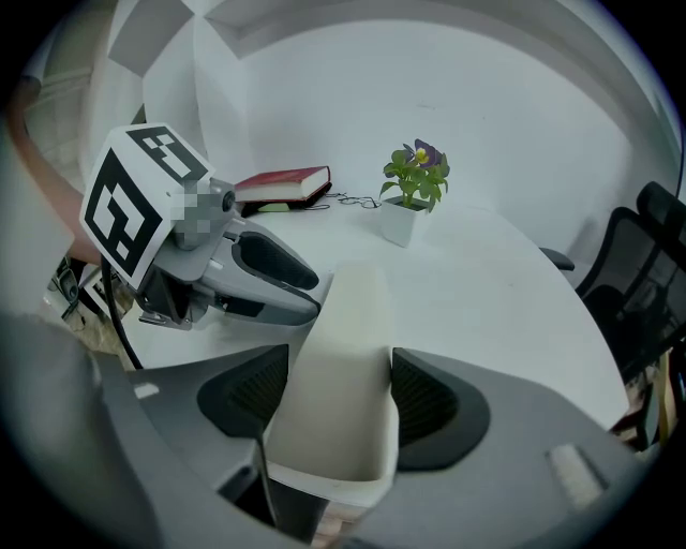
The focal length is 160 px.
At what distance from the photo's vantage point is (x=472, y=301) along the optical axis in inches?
6.29

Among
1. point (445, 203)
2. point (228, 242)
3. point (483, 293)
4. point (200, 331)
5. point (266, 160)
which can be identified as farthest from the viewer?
point (266, 160)

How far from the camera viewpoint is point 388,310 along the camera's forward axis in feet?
0.540

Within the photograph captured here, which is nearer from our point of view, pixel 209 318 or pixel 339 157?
pixel 209 318

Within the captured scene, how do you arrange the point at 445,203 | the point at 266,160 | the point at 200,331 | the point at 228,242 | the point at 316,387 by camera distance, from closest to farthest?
the point at 316,387, the point at 228,242, the point at 200,331, the point at 445,203, the point at 266,160

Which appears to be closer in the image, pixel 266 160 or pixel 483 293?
pixel 483 293

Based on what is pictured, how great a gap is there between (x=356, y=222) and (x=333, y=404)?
1.075 feet

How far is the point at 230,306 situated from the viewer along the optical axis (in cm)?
10.1

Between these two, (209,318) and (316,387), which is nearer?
(316,387)

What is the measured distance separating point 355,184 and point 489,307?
0.478 meters

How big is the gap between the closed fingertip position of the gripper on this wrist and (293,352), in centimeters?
5.5

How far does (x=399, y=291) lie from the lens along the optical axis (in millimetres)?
184

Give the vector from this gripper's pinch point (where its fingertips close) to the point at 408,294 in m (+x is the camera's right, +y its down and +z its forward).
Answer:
(0.085, -0.026, 0.073)

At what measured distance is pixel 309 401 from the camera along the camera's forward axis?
0.235ft

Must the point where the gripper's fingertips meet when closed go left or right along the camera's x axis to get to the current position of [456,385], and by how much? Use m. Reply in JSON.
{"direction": "right", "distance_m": 0.046}

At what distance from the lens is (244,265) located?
0.112 metres

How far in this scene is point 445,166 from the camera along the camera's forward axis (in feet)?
0.614

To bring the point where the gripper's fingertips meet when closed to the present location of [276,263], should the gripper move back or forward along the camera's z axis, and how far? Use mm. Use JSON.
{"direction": "forward", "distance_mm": 61}

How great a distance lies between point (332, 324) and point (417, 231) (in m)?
0.194

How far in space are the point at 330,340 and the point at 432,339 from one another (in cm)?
10.0

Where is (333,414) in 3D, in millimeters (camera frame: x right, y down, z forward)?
(-4, 73, 67)

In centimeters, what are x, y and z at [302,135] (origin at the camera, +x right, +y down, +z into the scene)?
(-12.2, -42.4, 40.9)

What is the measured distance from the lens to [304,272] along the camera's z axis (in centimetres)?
17.5

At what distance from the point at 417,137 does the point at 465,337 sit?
0.494m

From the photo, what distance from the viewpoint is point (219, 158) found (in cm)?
35.0

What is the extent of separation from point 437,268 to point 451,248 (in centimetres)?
7.4

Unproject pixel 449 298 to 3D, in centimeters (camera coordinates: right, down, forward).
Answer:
(12.6, 3.2, 16.8)
